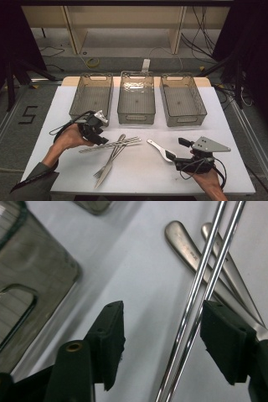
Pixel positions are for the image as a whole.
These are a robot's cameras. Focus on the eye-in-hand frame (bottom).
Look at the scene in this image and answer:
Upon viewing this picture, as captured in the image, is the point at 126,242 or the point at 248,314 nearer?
the point at 248,314

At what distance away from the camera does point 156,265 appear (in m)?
0.151

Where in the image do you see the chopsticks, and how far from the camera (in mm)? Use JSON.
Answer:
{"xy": [194, 327], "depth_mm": 142}

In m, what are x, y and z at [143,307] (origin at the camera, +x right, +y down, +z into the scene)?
(0.008, 0.004, 0.147)

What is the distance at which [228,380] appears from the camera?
0.240ft

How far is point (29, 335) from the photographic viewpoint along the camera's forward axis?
0.133 metres

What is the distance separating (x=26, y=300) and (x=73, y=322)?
0.149 feet

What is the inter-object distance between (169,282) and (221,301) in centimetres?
4.4

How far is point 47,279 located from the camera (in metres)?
0.115

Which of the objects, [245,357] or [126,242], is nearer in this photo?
[245,357]

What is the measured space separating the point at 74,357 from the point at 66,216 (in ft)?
0.466

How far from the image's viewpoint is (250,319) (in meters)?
0.129

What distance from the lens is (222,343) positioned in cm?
7.7

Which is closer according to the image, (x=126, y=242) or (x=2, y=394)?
(x=2, y=394)

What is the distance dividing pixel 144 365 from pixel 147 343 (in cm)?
1.7

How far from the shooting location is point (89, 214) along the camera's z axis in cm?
16.2

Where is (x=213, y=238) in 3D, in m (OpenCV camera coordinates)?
(0.068, -0.054, 0.150)

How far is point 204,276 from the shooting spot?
0.480ft
